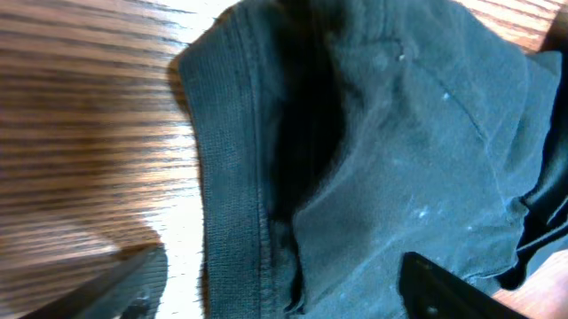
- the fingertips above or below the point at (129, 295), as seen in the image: above
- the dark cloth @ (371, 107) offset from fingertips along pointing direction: 0.01 m
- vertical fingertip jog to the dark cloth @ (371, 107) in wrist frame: up: 0.05 m
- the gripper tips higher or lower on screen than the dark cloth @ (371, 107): lower
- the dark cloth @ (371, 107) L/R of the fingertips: right
